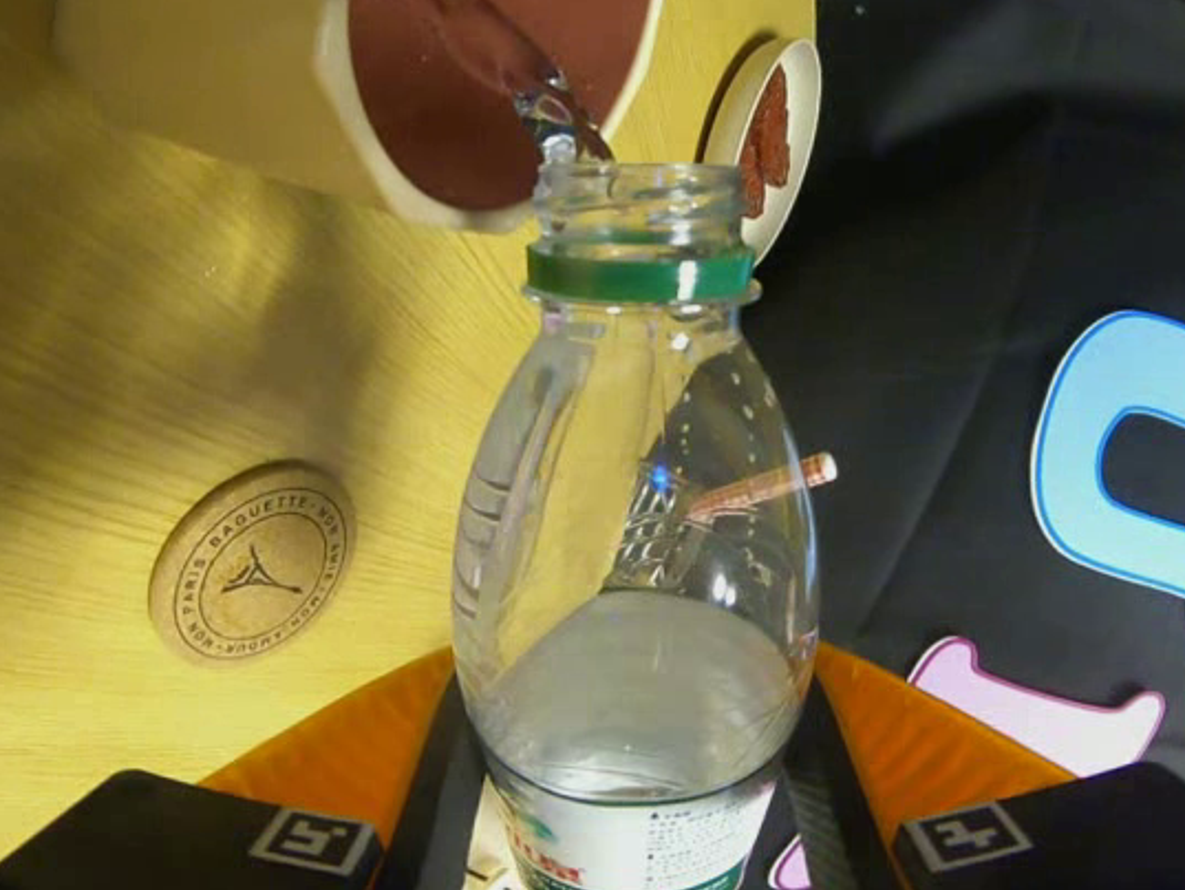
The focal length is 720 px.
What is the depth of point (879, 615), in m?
0.535
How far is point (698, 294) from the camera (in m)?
0.095
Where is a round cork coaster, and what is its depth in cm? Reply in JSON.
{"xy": [263, 537], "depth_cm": 25.7}
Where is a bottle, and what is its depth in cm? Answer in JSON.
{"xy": [636, 548], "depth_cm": 9.5}
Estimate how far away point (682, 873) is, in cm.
10.3
